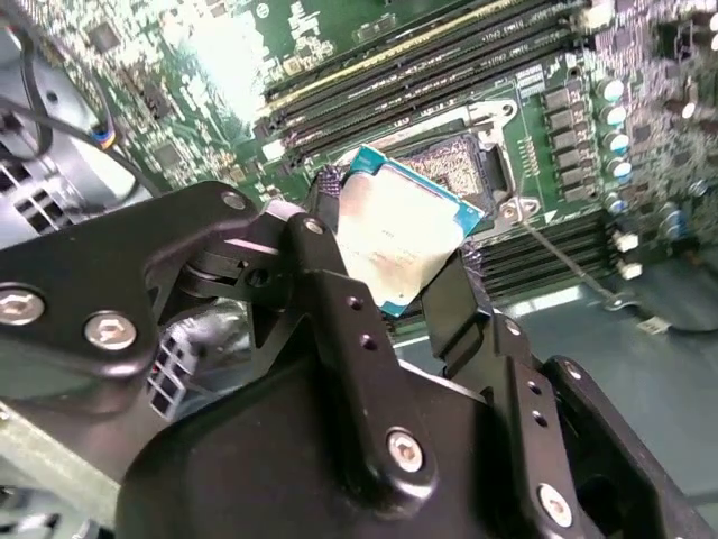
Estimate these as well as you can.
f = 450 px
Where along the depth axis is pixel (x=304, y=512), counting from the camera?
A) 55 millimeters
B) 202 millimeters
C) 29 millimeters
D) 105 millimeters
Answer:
A
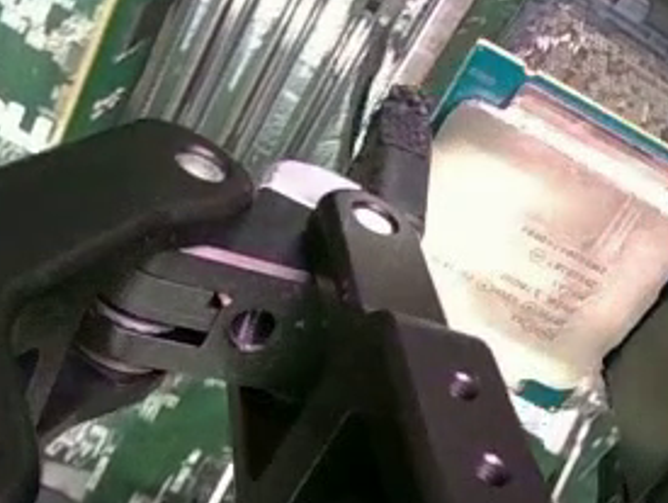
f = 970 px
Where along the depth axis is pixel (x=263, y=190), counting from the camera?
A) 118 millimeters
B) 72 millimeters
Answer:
A
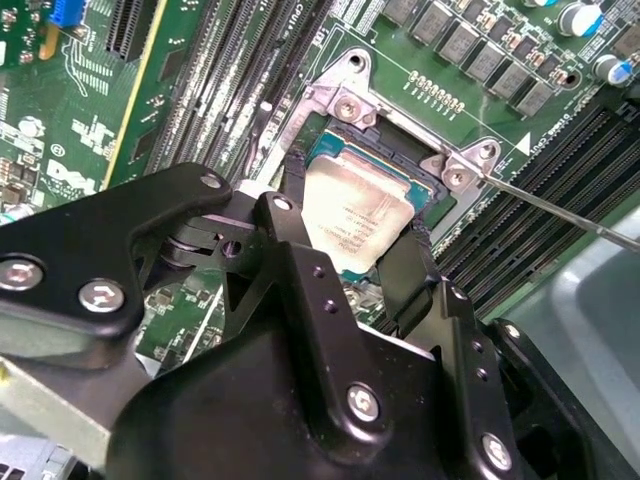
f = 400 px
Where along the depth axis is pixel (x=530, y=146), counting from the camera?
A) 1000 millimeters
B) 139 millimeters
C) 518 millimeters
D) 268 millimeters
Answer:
B
